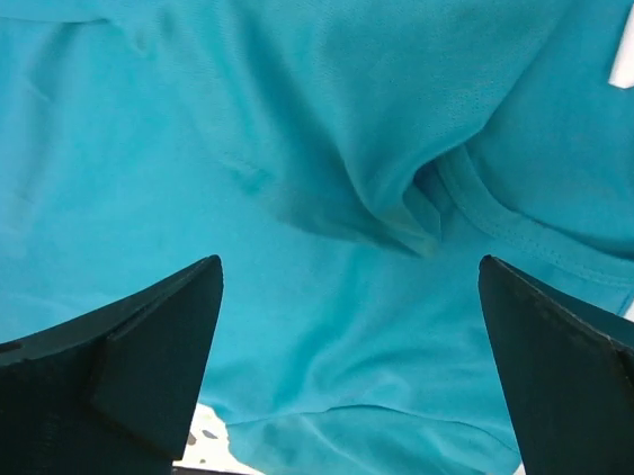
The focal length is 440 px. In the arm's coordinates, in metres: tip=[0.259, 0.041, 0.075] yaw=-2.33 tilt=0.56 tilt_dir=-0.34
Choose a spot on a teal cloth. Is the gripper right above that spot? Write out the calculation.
Teal cloth: at (353, 115)
Going straight down, the gripper lands at: (376, 217)
Error right in the picture ≈ -0.009 m
Error up in the picture ≈ 0.043 m
Picture right, in the arm's axes = (cos(yaw), sin(yaw)) = (cos(-2.33), sin(-2.33)) = (-0.688, -0.725)
Picture up, in the arm's axes = (-sin(yaw), cos(yaw)) = (0.725, -0.688)
Move = error right · picture right + error up · picture up = -0.009 · (-0.688, -0.725) + 0.043 · (0.725, -0.688) = (0.037, -0.023) m
Target = tip + move = (0.259, 0.041) + (0.037, -0.023) = (0.296, 0.018) m
Distance to move = √(0.037² + (-0.023)²) = 0.044 m
Lined up (within 0.02 m)? 0.044 ≥ 0.02, so no
